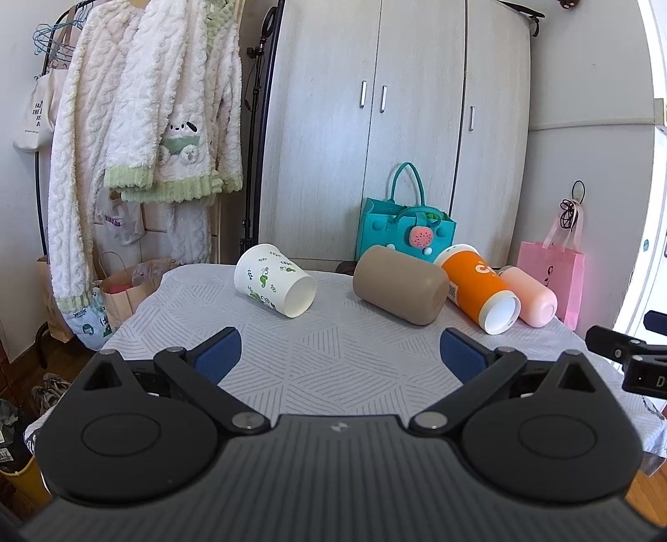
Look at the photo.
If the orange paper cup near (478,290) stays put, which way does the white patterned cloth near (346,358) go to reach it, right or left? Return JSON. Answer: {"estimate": "right"}
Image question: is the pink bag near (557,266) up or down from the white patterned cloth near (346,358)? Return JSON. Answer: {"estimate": "up"}
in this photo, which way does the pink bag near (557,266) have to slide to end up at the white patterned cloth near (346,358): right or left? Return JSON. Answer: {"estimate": "left"}
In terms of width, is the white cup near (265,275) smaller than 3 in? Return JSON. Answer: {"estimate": true}
